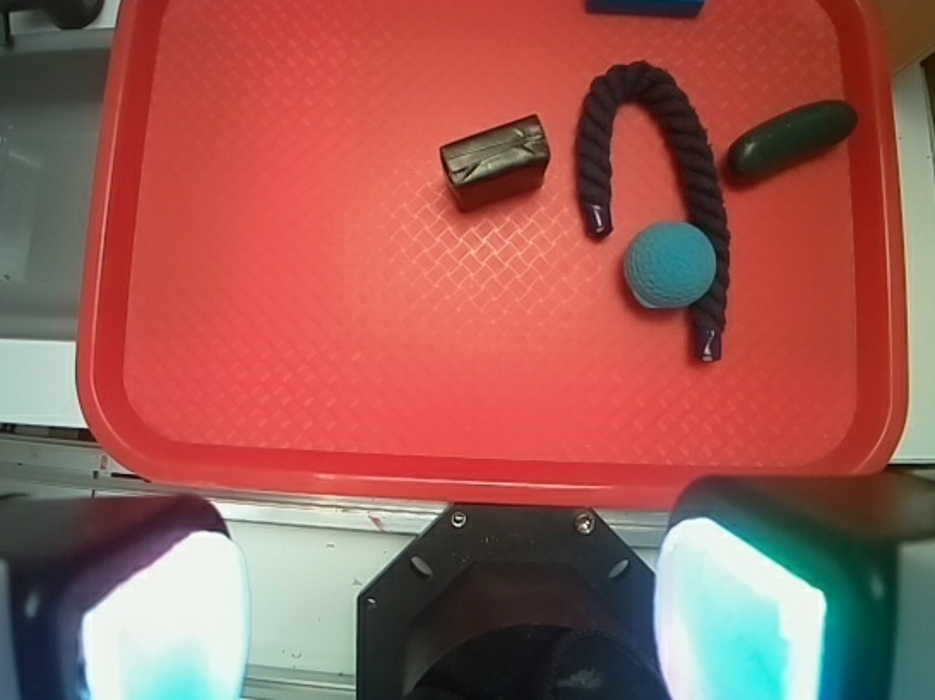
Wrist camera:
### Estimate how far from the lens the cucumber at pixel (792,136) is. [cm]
27.1

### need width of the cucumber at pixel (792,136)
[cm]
2.5

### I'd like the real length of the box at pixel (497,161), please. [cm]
4.9

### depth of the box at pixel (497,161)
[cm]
25.6

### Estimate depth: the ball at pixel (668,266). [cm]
25.4

